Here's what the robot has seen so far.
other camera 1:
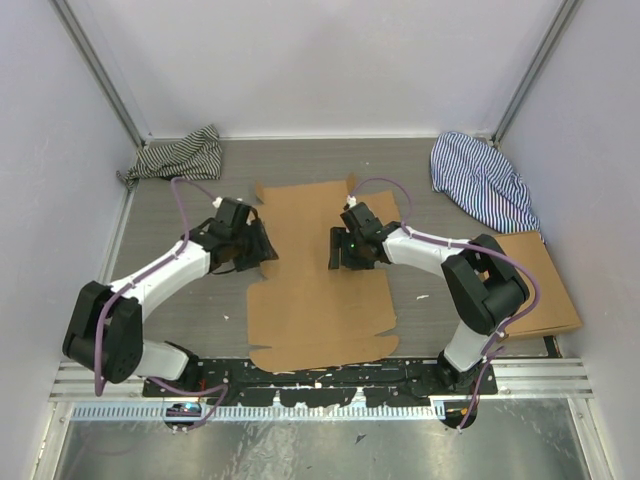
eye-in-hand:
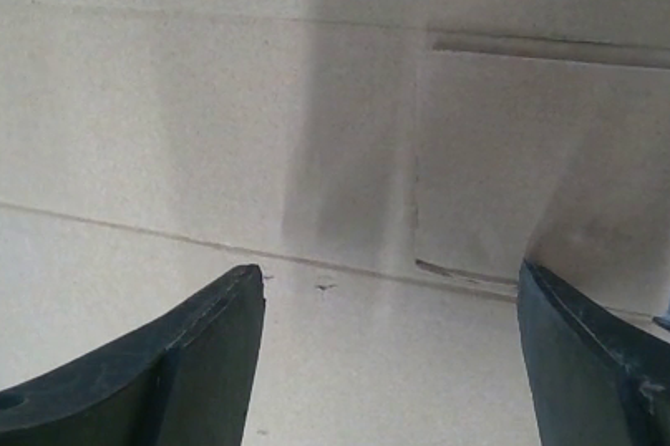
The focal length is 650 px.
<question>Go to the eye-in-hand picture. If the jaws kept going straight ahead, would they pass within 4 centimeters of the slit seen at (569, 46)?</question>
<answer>Nope</answer>
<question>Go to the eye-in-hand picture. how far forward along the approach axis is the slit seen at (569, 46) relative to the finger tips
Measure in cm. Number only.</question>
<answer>2.2</answer>
